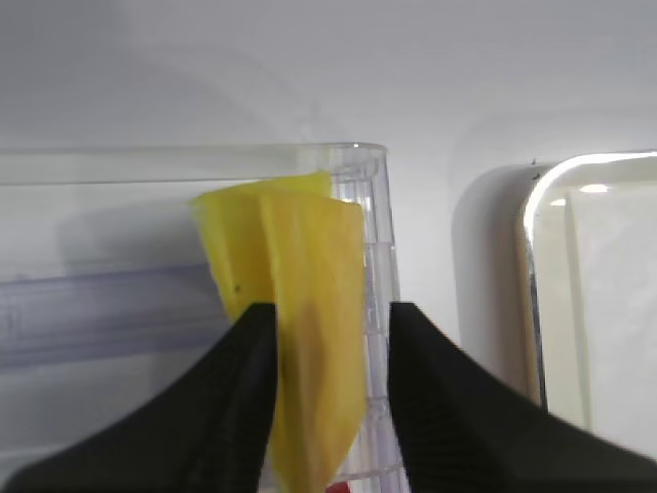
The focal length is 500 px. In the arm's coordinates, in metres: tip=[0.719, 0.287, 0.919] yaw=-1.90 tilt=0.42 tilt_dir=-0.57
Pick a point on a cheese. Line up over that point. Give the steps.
Cheese: pixel (299, 309)
Spot straight below the gripper: (328, 330)
Error right in the image ≈ -0.008 m
Error up in the image ≈ 0.006 m
Image right, in the arm's axes = (cos(yaw), sin(yaw)) = (cos(-1.90), sin(-1.90)) = (-0.323, -0.946)
Image up, in the arm's axes = (-sin(yaw), cos(yaw)) = (0.946, -0.323)
Move = error right × image right + error up × image up = -0.008 × (-0.323, -0.946) + 0.006 × (0.946, -0.323) = (0.008, 0.006) m
Target = tip + move = (0.719, 0.287) + (0.008, 0.006) = (0.727, 0.293) m
Length of the move = √(0.008² + 0.006²) = 0.010 m
Lined up already (within 0.02 m)? 0.010 < 0.02, so yes
